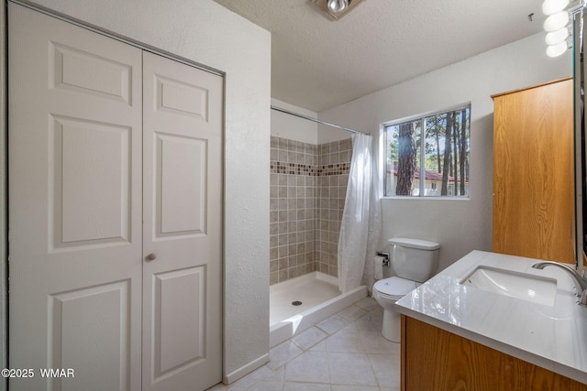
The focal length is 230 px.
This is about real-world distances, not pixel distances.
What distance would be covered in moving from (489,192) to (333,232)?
161 cm

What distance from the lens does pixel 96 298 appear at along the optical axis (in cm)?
106

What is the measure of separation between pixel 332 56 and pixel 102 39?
149 centimetres

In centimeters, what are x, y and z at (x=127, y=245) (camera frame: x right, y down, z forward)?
(-81, 25, 113)

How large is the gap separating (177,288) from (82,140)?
0.85m

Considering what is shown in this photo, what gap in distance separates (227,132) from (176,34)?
0.55m

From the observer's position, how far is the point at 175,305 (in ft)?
4.18

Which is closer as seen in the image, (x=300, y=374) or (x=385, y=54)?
(x=300, y=374)

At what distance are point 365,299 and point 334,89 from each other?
228 centimetres

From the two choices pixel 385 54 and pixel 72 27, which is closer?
pixel 72 27

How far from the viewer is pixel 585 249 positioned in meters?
0.72

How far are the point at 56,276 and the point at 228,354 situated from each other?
99cm

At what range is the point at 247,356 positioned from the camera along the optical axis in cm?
151

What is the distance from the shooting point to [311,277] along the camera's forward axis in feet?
10.1

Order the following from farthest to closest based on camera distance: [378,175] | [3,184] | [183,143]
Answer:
[378,175] → [183,143] → [3,184]

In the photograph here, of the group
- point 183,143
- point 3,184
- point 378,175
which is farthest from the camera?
point 378,175

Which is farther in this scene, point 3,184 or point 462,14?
point 462,14

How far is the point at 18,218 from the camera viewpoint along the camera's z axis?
91cm

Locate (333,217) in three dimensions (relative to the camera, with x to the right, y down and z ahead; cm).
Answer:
(50, 28, 294)

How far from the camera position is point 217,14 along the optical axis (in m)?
1.36

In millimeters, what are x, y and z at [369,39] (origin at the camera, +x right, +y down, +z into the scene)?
(541, -1115, 1667)

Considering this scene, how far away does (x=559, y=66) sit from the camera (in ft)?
4.93

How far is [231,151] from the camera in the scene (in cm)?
143
